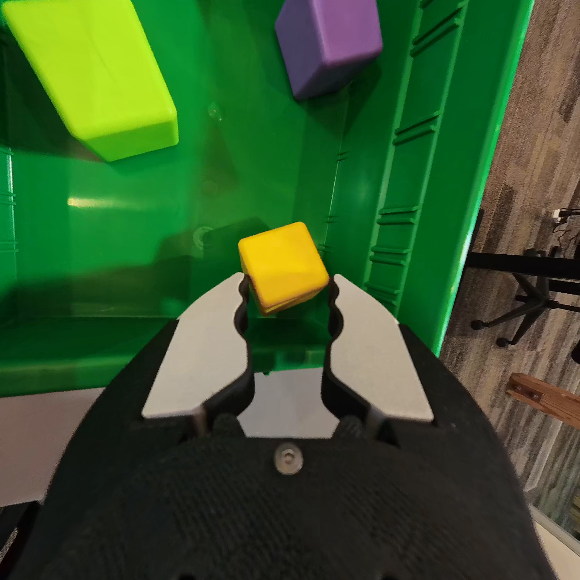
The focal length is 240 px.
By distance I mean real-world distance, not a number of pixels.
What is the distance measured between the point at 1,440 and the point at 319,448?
20.2cm

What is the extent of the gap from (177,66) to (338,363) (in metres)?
0.176

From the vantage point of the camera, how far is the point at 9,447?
14.3cm

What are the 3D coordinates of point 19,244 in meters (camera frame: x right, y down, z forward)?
(-0.139, -0.023, 0.125)

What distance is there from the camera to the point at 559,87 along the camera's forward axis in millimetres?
1404

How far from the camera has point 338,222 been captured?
0.185 metres

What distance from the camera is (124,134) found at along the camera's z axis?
0.342 ft

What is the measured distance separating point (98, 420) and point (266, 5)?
0.222m

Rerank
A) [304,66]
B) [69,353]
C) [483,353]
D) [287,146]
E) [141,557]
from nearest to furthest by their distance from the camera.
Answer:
[141,557] → [69,353] → [304,66] → [287,146] → [483,353]

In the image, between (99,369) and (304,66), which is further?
(304,66)

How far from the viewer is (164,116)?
10.4cm

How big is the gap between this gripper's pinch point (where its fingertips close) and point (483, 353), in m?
2.094

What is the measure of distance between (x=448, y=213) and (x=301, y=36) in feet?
0.406

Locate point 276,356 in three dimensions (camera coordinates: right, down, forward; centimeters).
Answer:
(-0.8, 3.9, 14.4)

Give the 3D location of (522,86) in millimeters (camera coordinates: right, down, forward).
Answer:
(1219, -1067, 1274)

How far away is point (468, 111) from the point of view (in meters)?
0.113

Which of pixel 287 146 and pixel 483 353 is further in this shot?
pixel 483 353

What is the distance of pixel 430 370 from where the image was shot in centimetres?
7.5

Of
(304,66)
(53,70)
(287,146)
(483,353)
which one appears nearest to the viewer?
(53,70)

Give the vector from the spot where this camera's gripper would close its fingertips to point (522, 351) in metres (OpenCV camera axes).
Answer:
(1.842, 0.496, 1.780)

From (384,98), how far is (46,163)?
19.2cm

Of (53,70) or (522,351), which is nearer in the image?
(53,70)

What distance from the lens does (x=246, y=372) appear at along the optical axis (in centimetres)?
7.3

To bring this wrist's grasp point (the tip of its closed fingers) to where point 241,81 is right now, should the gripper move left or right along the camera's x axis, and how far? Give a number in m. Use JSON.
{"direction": "left", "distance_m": 0.030}

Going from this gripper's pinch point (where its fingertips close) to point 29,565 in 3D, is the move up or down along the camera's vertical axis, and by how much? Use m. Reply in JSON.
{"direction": "down", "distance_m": 0.052}

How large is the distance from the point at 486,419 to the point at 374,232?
0.381 feet

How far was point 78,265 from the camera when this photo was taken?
13.6cm
